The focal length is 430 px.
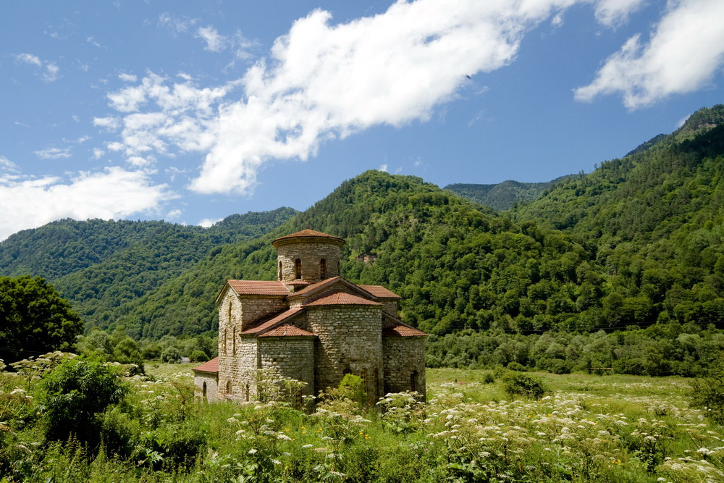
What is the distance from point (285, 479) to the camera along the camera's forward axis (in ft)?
27.3

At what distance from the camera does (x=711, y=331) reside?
200ft

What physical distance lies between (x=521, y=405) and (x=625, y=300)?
72658 millimetres

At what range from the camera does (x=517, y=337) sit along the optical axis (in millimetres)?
70562

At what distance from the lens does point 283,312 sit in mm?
20500

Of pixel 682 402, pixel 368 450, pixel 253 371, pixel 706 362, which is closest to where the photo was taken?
pixel 368 450

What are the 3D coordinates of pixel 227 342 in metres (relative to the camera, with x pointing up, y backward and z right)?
(-4.97, -21.23, -6.58)

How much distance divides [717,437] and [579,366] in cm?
4955

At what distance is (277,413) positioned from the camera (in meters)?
12.9

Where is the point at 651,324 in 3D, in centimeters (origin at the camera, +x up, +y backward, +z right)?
(-1333, -6938, 4631)

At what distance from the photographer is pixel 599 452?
8922mm

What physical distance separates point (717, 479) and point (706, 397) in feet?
49.1

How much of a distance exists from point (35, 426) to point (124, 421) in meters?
1.92

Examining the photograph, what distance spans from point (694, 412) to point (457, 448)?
40.6ft

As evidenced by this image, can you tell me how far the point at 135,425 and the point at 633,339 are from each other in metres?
65.3

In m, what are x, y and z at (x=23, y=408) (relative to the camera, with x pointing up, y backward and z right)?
(-3.90, -10.11, -7.90)

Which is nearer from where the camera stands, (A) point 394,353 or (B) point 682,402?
(A) point 394,353

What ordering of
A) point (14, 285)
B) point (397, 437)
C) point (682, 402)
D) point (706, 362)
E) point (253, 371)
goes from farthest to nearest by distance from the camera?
point (706, 362)
point (14, 285)
point (682, 402)
point (253, 371)
point (397, 437)

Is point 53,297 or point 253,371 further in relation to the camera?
point 53,297

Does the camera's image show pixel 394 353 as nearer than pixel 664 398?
Yes

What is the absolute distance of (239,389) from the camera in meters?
18.8

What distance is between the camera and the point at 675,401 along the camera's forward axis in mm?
26625

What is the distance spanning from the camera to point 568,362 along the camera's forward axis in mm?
56094
